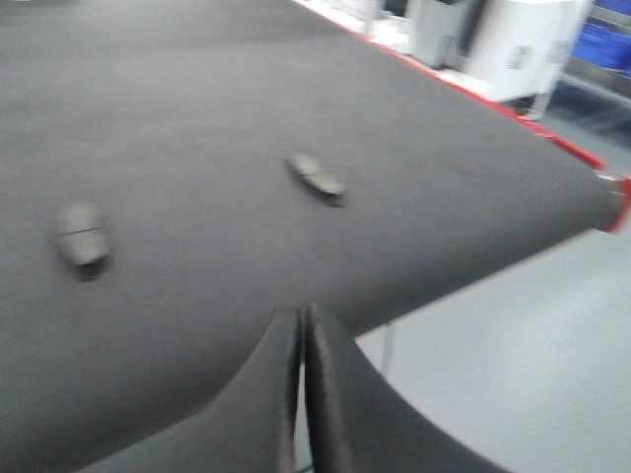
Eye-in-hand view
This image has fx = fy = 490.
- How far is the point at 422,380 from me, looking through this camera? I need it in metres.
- 1.297 m
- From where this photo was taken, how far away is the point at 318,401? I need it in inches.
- 3.4 in
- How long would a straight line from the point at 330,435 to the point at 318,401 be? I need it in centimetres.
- 1.8 cm
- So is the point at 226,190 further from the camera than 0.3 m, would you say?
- Yes
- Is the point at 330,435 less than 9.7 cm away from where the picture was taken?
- Yes
